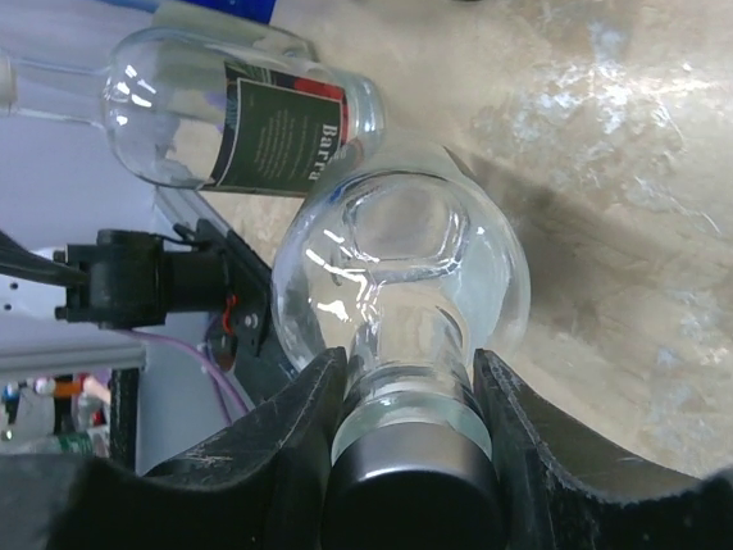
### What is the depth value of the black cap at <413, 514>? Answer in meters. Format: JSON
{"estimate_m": 0.090}

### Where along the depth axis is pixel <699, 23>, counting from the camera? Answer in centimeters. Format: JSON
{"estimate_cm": 21.3}

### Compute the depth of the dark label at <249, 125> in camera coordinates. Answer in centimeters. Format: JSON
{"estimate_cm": 32.8}

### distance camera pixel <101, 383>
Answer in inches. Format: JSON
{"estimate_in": 48.6}

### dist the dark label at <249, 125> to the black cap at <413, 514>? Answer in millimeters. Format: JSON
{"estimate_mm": 279}

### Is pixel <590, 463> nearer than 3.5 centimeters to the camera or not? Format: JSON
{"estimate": false}

